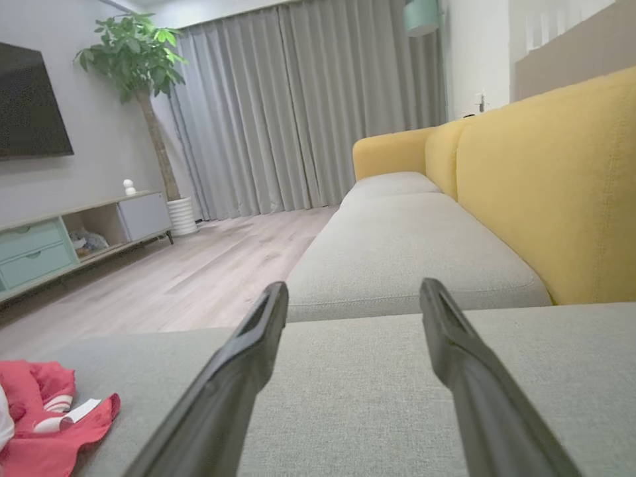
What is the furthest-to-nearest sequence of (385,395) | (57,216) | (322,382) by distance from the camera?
(57,216)
(322,382)
(385,395)

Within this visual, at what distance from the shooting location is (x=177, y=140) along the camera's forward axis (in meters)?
3.957

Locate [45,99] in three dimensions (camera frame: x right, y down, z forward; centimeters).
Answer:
(-187.4, -95.4, 243.8)

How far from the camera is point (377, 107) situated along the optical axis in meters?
3.492

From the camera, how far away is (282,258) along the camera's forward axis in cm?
212.3

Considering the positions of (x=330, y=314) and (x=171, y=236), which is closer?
(x=330, y=314)

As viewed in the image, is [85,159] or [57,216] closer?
[57,216]

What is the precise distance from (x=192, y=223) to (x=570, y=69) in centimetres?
323.2

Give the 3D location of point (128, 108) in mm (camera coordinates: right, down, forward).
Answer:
(-1755, -1204, 3279)

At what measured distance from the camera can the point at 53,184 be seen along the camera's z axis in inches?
98.09

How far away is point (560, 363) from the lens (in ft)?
0.957

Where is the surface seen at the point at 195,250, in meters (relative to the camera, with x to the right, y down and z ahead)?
(-0.983, 0.100, 2.755)

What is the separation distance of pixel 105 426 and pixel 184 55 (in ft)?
13.657

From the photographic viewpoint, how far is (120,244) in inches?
104.73

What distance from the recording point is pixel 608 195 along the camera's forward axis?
17.87 inches

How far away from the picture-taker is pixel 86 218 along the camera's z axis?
2.679m

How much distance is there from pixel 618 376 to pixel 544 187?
455 mm

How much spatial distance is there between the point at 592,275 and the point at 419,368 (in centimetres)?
39.6

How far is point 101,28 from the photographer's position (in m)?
2.947

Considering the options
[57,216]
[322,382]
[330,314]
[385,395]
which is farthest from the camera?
[57,216]

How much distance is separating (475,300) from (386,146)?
235.3cm

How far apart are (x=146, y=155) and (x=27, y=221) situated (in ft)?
5.329
